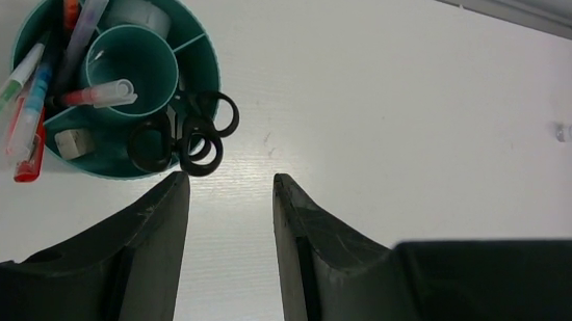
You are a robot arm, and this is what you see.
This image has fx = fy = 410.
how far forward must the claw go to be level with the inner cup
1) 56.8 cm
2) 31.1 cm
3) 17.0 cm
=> 3
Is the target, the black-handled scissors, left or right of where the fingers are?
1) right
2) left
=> 2
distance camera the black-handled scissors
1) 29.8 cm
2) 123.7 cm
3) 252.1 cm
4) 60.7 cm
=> 1
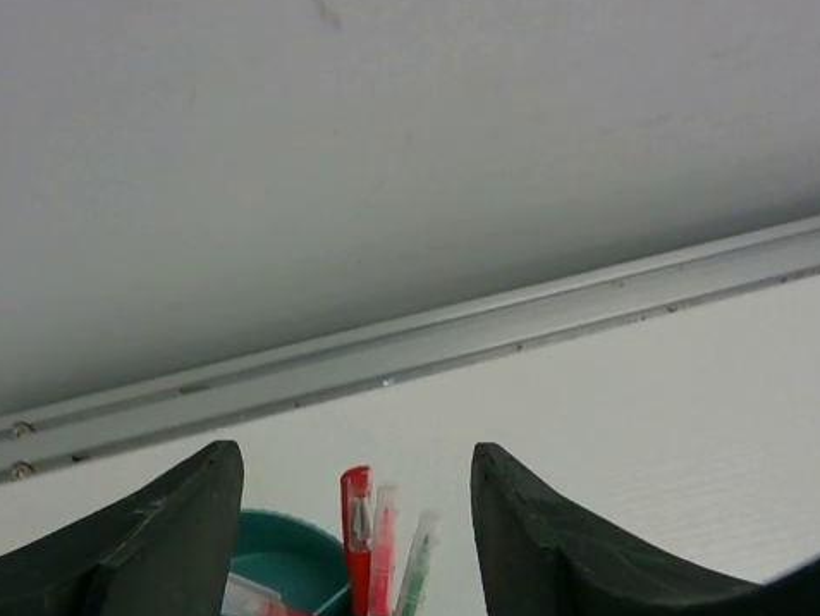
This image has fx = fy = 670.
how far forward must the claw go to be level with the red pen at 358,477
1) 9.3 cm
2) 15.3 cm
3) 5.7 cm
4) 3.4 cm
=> 3
